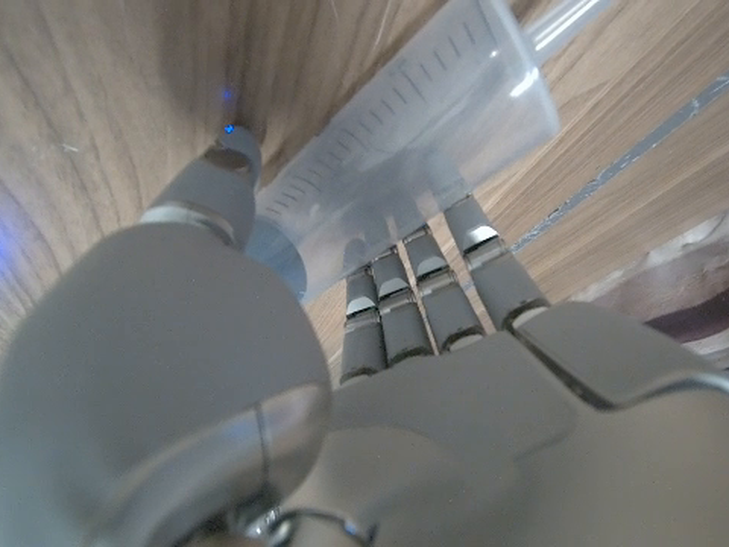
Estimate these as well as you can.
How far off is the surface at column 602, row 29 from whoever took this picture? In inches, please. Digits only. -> 5.1
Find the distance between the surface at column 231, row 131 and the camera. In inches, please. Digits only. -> 4.8
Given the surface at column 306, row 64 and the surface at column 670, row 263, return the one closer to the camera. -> surface at column 306, row 64
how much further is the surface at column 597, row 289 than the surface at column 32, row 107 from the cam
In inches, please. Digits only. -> 14.0
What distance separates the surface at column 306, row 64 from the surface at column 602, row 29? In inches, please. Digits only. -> 4.5
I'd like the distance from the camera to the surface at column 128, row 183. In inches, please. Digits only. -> 5.5
